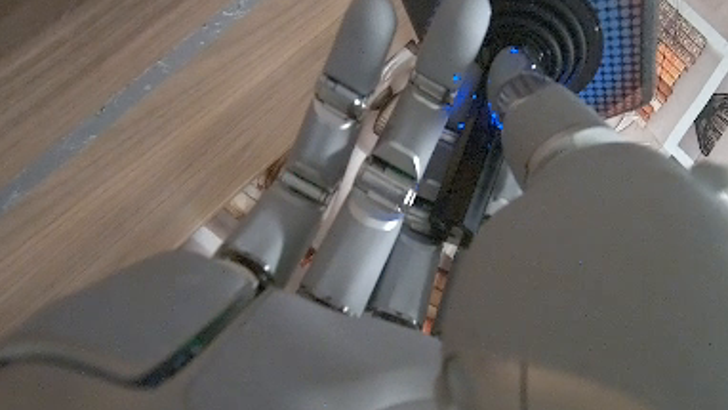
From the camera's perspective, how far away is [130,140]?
1.098 ft

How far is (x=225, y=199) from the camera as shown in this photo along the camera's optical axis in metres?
0.54

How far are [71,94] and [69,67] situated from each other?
1.9 centimetres

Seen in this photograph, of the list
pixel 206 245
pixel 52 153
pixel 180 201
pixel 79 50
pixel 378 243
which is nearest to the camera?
pixel 378 243

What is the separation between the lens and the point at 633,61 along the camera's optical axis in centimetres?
12.6

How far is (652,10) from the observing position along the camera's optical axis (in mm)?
117

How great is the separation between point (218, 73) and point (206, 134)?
0.220 ft

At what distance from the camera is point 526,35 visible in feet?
0.43

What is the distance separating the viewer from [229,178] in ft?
1.64

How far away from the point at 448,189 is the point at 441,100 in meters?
0.03

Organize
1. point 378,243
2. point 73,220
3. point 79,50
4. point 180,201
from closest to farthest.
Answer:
point 378,243
point 79,50
point 73,220
point 180,201

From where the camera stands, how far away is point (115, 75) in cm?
28.2

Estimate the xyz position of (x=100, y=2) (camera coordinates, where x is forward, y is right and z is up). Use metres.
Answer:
(0.240, -0.130, 0.094)

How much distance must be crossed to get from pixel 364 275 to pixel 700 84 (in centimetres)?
71.3

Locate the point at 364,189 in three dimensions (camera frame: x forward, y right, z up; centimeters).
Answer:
(11.1, 0.1, 0.4)

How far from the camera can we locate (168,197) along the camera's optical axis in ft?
1.43

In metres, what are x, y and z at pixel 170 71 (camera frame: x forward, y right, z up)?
(0.311, -0.126, 0.082)

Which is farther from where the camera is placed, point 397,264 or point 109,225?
point 109,225

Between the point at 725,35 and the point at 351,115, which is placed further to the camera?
the point at 725,35

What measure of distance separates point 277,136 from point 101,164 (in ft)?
0.66

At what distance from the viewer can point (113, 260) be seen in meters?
0.45

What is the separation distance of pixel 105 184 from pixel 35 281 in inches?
4.12

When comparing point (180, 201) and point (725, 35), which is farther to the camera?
point (725, 35)
